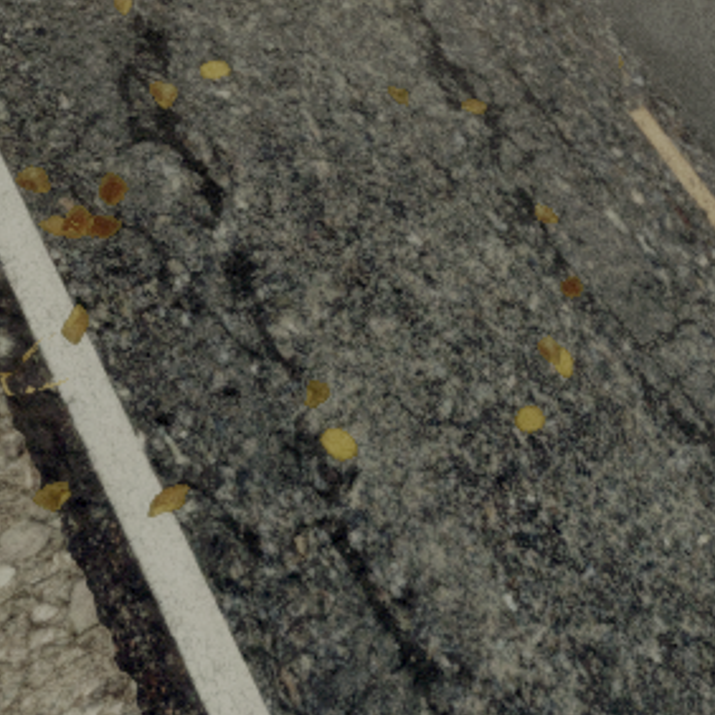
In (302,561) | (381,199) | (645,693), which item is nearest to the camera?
(302,561)

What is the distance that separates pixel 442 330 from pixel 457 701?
1459mm

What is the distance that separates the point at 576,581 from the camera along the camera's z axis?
3621 millimetres

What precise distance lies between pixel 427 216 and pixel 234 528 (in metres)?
1.71

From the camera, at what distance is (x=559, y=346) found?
157 inches

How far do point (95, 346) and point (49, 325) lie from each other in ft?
0.61

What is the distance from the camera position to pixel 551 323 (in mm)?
4040

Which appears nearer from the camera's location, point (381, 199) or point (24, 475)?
point (24, 475)

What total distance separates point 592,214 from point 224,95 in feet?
6.90

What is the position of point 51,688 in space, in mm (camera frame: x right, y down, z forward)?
(-968, 1020, 3053)

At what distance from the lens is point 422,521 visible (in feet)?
11.5

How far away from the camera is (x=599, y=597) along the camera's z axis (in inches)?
143

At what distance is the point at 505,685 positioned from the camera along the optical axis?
3.39 metres

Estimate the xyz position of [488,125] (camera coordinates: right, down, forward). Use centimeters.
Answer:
(74, -132, 439)

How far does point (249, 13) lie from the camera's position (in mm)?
4127

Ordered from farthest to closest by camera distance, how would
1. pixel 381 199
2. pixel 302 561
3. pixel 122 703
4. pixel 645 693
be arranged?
pixel 381 199 → pixel 645 693 → pixel 302 561 → pixel 122 703

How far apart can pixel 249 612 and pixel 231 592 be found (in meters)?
0.09

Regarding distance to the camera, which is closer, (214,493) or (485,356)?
(214,493)

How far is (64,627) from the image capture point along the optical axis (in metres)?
3.12

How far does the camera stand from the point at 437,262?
395 cm

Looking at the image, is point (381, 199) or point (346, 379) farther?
point (381, 199)

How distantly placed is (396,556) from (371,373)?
74 centimetres

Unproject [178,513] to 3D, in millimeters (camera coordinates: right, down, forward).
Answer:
(-633, 526, 3246)
